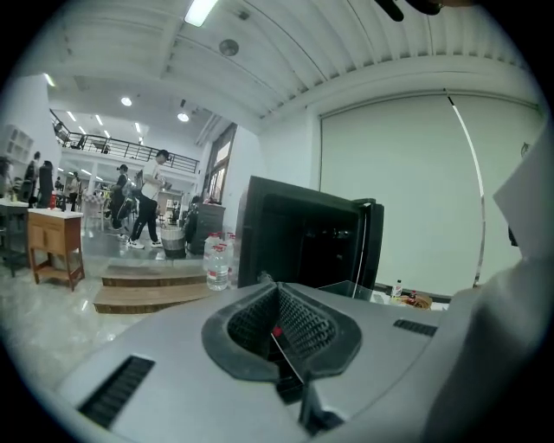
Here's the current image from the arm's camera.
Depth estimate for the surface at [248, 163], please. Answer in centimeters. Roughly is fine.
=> approximately 264 cm
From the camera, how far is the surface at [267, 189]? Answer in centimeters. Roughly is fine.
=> approximately 29 cm
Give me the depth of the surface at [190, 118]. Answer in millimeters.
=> approximately 4510 mm
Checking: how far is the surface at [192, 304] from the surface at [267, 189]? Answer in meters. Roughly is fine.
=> approximately 0.26 m
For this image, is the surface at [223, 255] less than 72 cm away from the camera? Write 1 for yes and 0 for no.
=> 0
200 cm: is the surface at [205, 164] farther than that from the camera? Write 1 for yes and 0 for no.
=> 1
